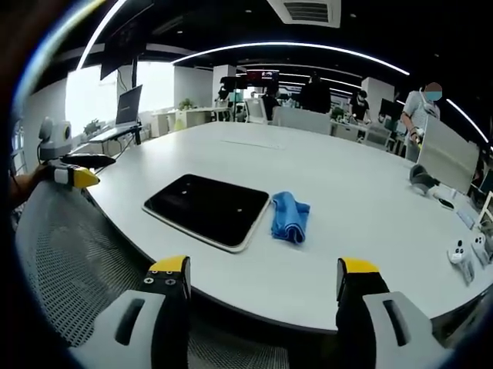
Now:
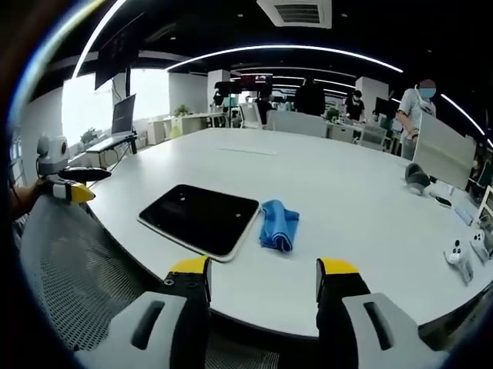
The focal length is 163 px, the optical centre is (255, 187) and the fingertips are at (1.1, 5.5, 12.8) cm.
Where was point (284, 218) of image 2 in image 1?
[296, 210]
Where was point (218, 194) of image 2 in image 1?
[227, 185]
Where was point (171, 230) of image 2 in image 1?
[178, 219]
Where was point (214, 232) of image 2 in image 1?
[223, 223]
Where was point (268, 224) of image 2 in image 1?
[279, 215]
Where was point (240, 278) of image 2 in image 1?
[251, 270]
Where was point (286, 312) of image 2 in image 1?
[299, 305]
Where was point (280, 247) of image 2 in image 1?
[293, 239]
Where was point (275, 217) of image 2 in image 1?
[286, 209]
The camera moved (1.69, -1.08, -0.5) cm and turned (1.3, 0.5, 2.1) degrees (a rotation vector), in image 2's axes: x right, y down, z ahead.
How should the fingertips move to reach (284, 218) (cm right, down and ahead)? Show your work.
In image 1: (296, 210)
Lens distortion: small
With the camera's turn undone = (296, 210) rotated by (-1.3, -0.5, -2.1) degrees = (296, 212)
Parallax in x = 296 - 284 = 12 px
Pixels from centre = 296 - 255 = 41 px
Depth = (focal length · move right - pixels from centre · move ahead) / parallax = (163 · 1.69 - 41 · (-0.5)) / 12 = (275.47 - (-20.5)) / 12 = 295.97 / 12 = 24.7 cm
Right of the camera ≈ 4.5 cm
Down from the camera ≈ 4.9 cm
From the fingertips = (right, down, depth) - fingertips = (4.5, 4.9, 24.7) - (1.1, 5.5, 12.8) = (3.4, -0.6, 11.9) cm
Would the fingertips close on that exact spot? no
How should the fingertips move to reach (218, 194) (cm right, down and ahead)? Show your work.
In image 1: (227, 185)
Lens distortion: small
With the camera's turn undone = (227, 185) rotated by (-1.3, -0.5, -2.1) degrees = (226, 190)
Parallax in x = 226 - 218 = 8 px, too small to triangulate
Depth ≈ 36.6 cm
Right of the camera ≈ -8.6 cm
Down from the camera ≈ 1.8 cm
From the fingertips = (right, down, depth) - fingertips = (-8.6, 1.8, 36.6) - (1.1, 5.5, 12.8) = (-9.7, -3.7, 23.8) cm
Would the fingertips close on that exact spot? no
